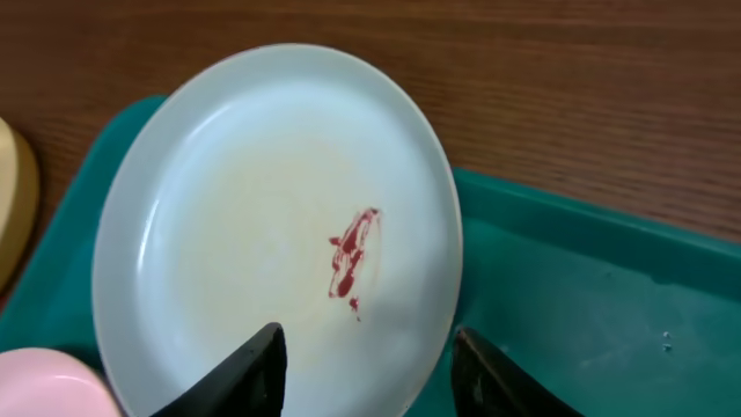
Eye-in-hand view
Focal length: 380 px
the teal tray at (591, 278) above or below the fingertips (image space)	above
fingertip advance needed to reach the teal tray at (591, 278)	49 mm
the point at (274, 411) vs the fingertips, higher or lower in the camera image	lower
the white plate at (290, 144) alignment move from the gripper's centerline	left by 40 mm, then up by 21 mm
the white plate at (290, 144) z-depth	191 mm
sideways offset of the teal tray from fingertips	right by 87 mm
